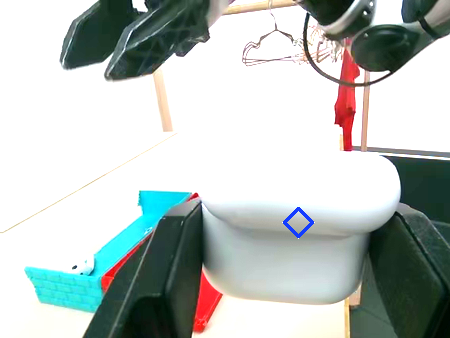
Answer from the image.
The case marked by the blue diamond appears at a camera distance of 8 cm.
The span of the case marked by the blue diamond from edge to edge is 5 cm.
